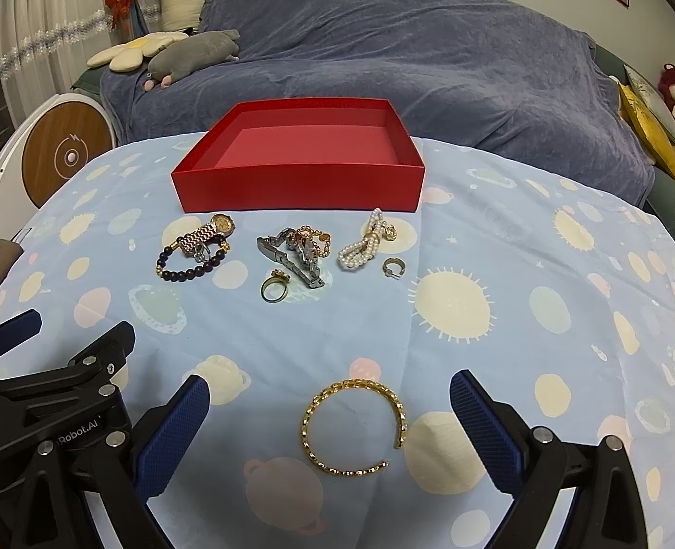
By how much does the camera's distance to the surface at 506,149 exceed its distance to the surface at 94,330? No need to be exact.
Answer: ~55 centimetres
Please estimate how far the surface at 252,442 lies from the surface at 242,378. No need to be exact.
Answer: ~4 centimetres
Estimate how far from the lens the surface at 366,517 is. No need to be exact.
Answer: ~11 centimetres
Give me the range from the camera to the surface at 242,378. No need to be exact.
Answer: ~17 centimetres
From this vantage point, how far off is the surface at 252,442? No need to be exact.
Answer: ~14 centimetres
